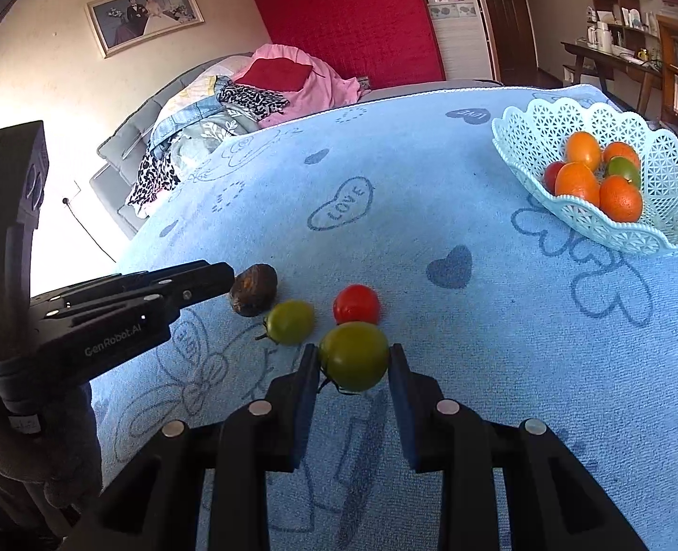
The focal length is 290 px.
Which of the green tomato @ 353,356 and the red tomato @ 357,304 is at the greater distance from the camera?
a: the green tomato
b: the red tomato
b
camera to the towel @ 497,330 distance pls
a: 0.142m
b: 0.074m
a
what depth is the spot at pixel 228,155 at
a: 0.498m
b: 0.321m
a
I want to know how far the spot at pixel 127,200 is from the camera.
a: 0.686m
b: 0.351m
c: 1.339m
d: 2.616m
c
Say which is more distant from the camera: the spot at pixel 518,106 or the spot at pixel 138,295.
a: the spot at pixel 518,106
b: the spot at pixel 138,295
a
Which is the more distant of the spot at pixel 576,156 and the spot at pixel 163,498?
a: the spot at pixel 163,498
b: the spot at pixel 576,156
b
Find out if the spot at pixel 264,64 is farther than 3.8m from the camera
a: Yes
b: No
b
